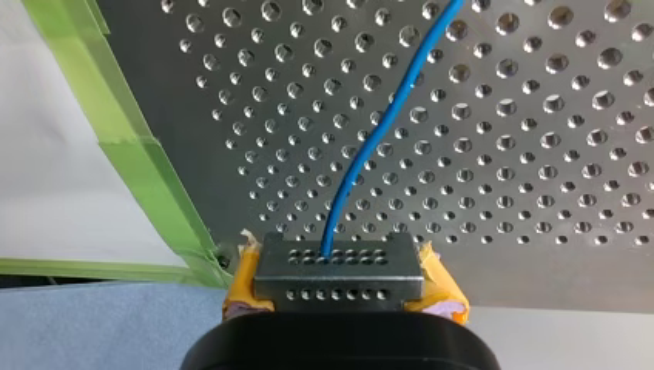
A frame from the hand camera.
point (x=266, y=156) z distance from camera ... 277 mm
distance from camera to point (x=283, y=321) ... 99 mm
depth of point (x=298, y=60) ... 229 mm
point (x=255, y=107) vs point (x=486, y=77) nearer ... point (x=486, y=77)
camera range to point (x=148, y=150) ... 296 mm
